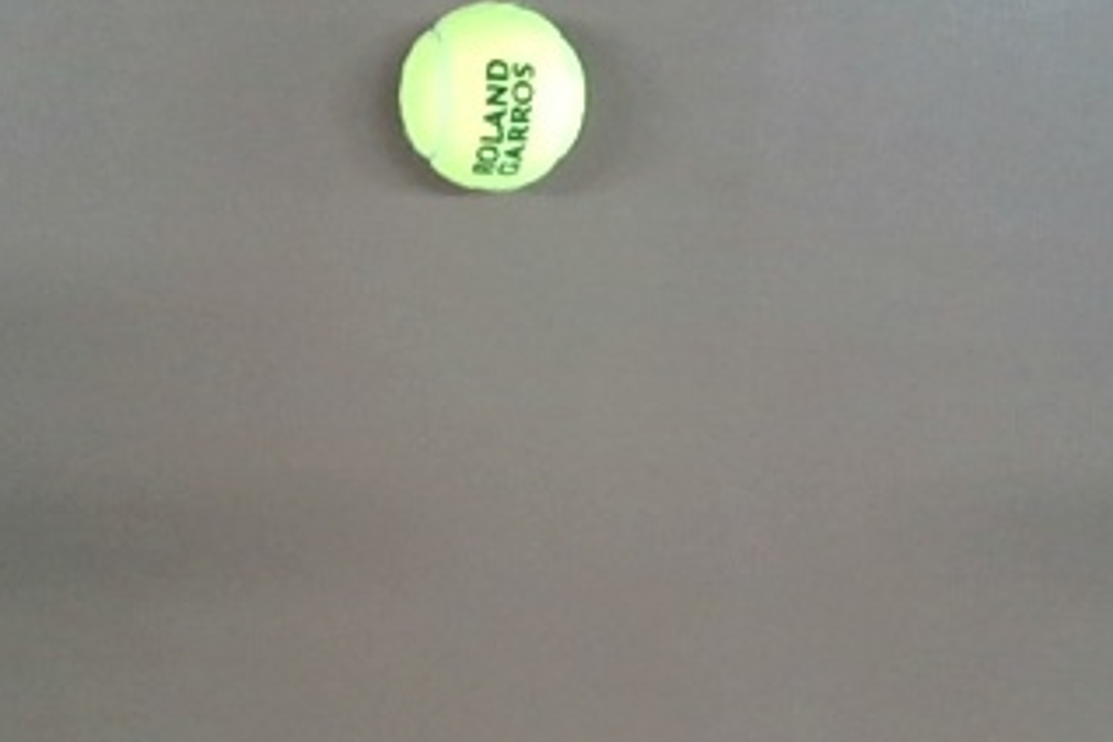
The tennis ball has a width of 6.5 centimeters.
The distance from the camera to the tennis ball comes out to 47.7 centimeters.
